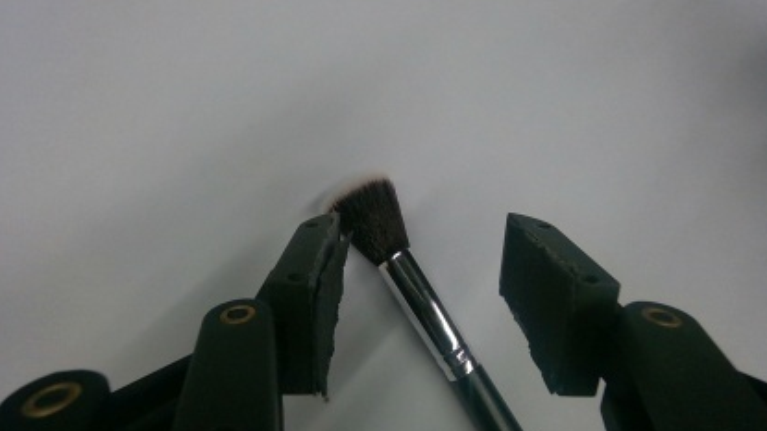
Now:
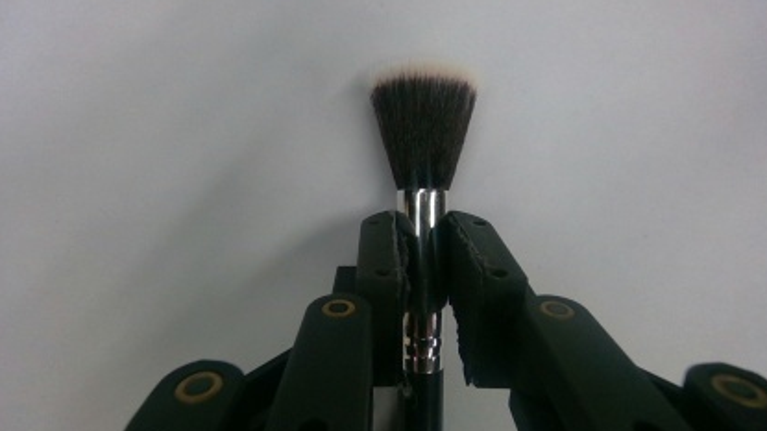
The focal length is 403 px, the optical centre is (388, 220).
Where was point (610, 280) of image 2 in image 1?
hidden
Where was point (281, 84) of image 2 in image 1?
[306, 193]
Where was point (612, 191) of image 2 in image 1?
hidden
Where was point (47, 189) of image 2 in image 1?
[122, 263]
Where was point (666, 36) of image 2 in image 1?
[577, 168]
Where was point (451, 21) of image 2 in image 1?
[427, 156]
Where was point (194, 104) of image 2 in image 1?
[242, 205]
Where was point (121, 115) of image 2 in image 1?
[187, 211]
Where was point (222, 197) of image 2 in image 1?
[255, 272]
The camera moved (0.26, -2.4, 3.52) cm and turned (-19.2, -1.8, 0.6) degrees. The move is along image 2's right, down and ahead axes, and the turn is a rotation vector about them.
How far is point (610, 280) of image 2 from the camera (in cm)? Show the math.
Same point in image 1: hidden, so can't triangulate
Estimated depth ≈ 12.6 cm
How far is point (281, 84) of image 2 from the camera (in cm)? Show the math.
Same point in image 1: (306, 193)
Lens distortion: small
Without the rotation = (306, 193) rotated by (19.2, 1.8, -0.6) degrees = (312, 50)
Disparity in y = 50 − 84 = -34 px
Pixels from centre = 50 − 220 = -170 px
Depth = (focal length × move down − pixels from centre × move ahead) ÷ disparity = (403 × (-2.4) − (-170) × 3.52) ÷ (-34) = (-967.2 − (-598.4)) ÷ (-34) = -368.8 ÷ (-34) = 10.8 cm
